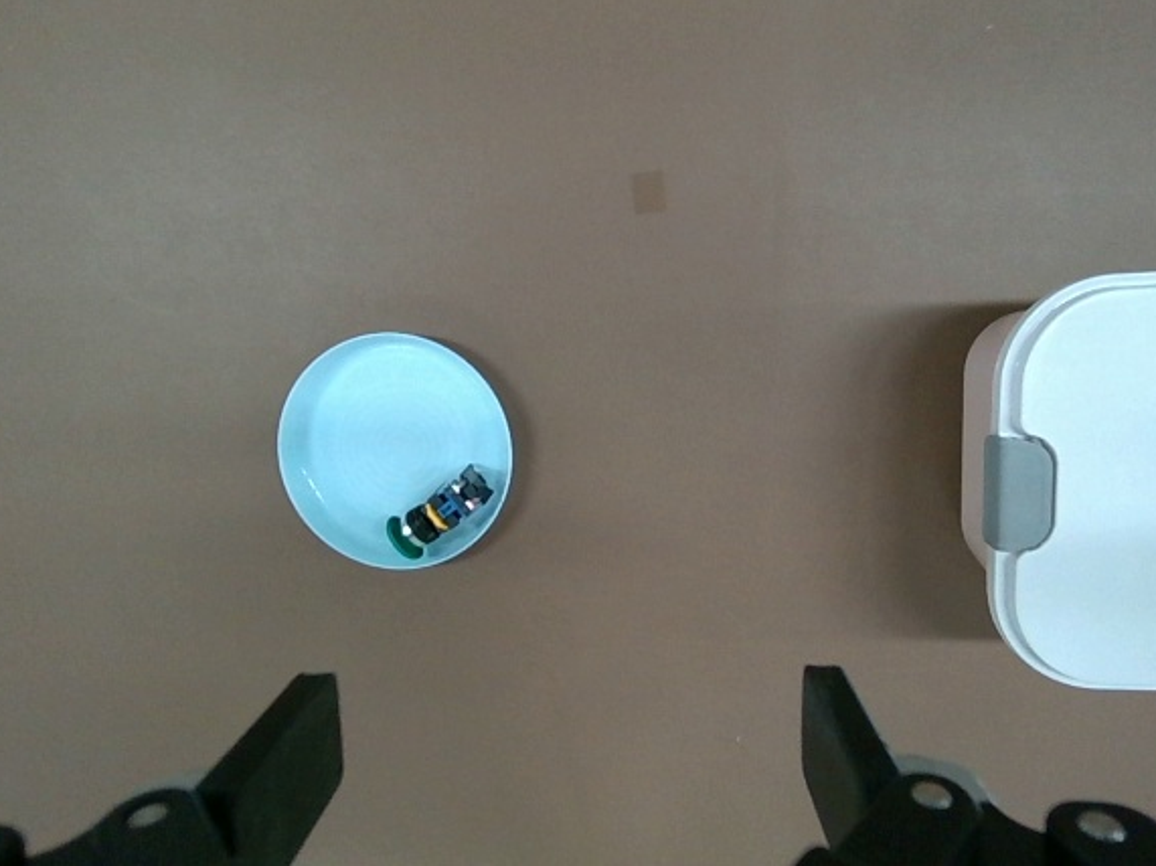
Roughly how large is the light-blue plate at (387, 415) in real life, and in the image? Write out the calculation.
Real size ≈ 18.1 cm
Opposite edges: (394, 334), (394, 569)
Size in pixels = 569 − 334 = 235 px
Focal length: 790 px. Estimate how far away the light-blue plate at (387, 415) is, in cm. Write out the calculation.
Depth = focal length × real size ÷ size in pixels = 790 × 18.1 ÷ 235 = 60.8 cm
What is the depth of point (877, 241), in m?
0.57
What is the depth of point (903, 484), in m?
0.59
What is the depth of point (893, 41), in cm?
55.5
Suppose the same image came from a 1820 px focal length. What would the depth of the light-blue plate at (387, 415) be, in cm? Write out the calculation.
Depth = focal length × real size ÷ size in pixels = 1820 × 18.1 ÷ 235 = 140.2 cm
